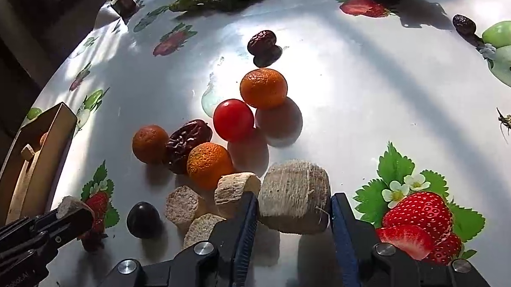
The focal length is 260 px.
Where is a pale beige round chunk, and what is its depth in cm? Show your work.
Location: (296, 187)
Edges: (293, 233), (295, 160)
Size in the image = sqrt((295 - 293)^2 + (233 - 160)^2) = 73 px
True size ≈ 3.5 cm
Depth = focal length * true size / size in the image = 260 * 3.5 / 73 = 12.5 cm
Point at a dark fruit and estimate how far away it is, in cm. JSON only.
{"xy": [143, 222], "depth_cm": 14.8}
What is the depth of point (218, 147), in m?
0.16
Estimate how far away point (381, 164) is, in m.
0.15
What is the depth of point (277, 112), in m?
0.20
